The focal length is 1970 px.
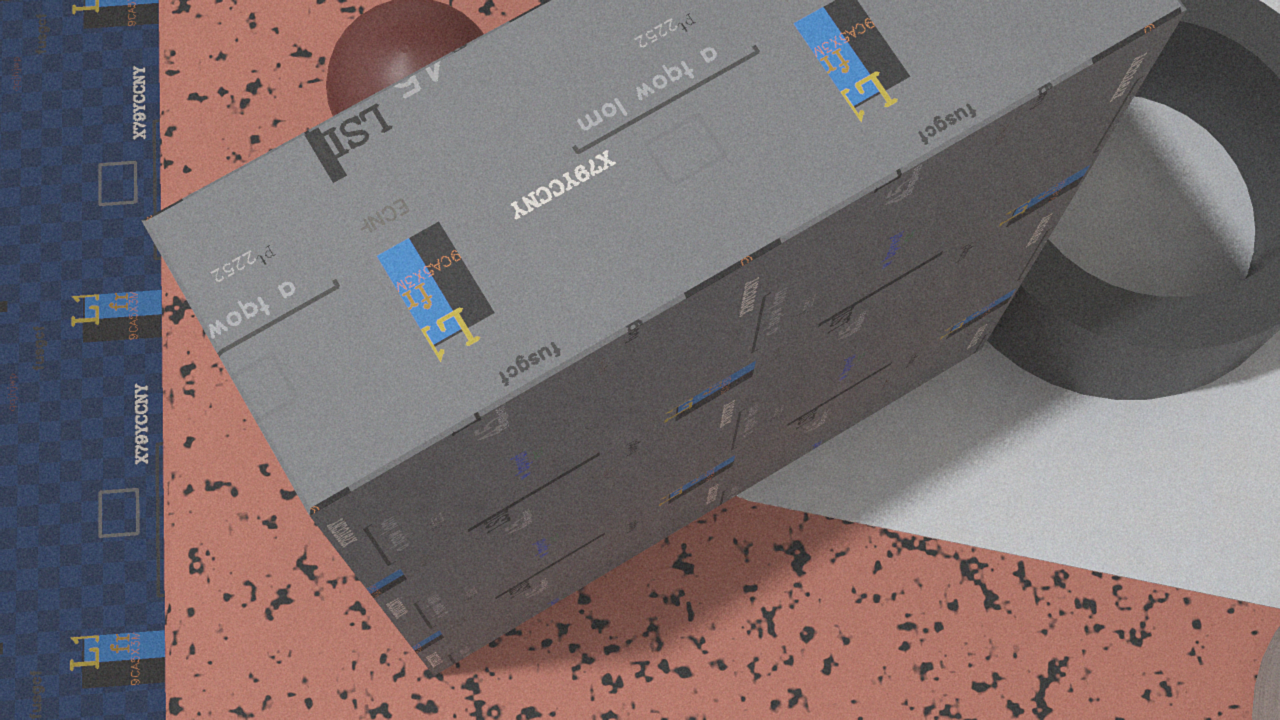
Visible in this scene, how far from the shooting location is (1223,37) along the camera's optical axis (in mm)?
509

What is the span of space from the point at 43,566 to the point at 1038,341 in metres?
1.117

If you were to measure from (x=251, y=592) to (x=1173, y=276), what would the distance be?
0.264 m

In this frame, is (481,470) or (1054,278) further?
(1054,278)

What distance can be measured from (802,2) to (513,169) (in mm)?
58

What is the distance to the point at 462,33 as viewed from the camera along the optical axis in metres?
0.516

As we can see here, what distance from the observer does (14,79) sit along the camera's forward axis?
1579 millimetres

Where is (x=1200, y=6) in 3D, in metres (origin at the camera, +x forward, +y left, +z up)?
(0.511, -0.146, 0.092)

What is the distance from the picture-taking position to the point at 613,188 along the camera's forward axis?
0.326 meters

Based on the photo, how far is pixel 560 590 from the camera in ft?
1.643

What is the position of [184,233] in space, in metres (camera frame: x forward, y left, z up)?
(0.324, 0.075, 0.021)

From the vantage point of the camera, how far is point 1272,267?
0.491m

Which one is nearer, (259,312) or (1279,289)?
(259,312)

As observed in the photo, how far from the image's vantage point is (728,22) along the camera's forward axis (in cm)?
33.5

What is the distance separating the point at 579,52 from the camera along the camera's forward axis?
1.094 feet

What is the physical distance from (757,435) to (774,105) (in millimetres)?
146

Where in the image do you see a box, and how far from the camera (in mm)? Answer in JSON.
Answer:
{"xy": [634, 268], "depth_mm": 323}

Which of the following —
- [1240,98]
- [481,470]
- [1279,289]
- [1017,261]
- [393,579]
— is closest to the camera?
[481,470]
